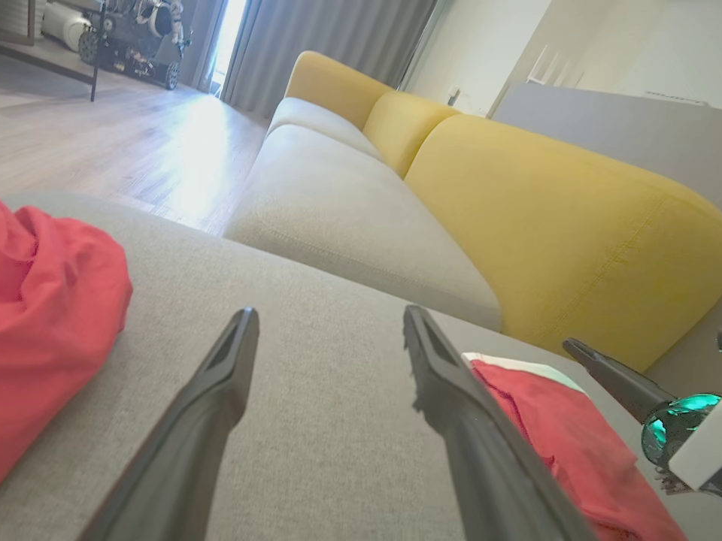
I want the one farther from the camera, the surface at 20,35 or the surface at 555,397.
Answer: surface at 20,35
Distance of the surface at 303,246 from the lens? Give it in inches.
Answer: 24.0
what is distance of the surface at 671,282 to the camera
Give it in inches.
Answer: 27.2
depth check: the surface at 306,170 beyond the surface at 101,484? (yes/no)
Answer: Yes.
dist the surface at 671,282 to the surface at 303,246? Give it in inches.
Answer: 26.0
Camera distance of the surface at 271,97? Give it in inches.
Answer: 133.9
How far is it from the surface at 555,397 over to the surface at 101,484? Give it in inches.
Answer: 13.8
